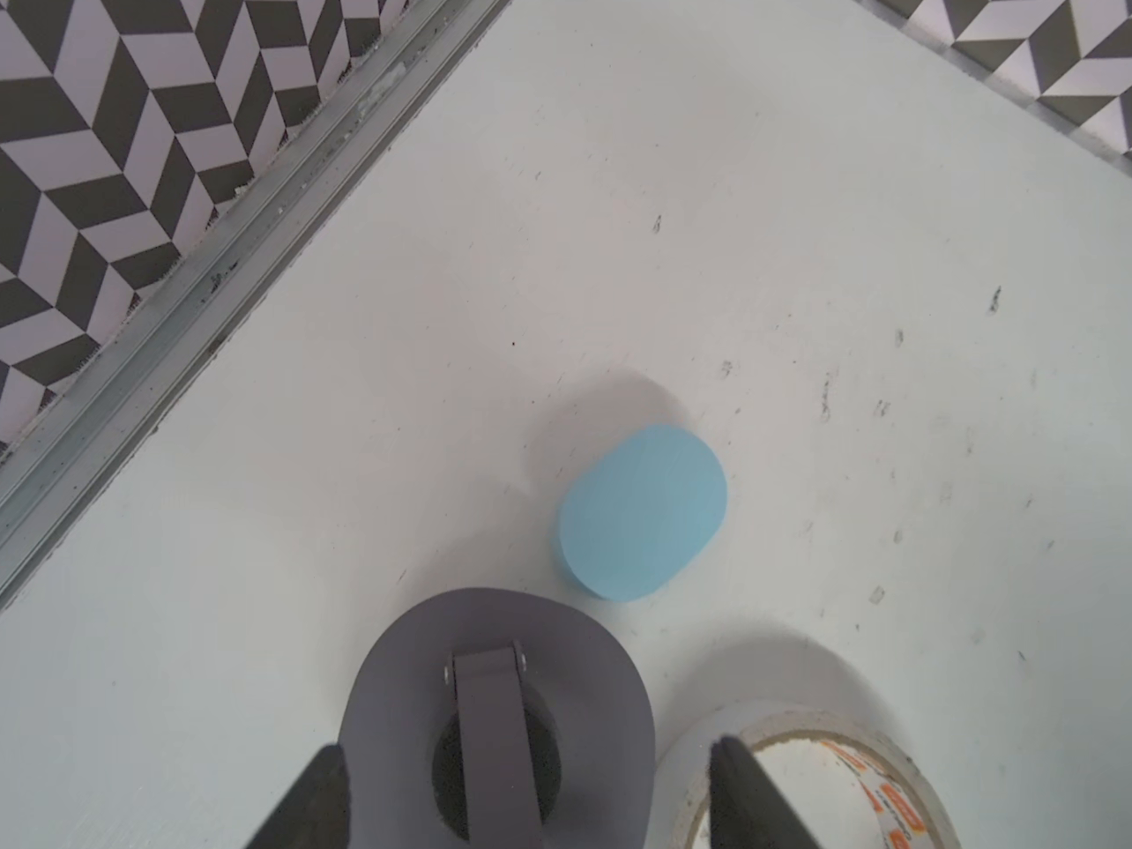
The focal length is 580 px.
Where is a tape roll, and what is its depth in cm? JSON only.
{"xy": [858, 751], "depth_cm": 17.5}
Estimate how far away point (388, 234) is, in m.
0.235
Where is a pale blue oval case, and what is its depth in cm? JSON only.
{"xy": [640, 512], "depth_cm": 18.7}
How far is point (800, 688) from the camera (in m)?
0.202
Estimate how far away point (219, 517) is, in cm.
19.9
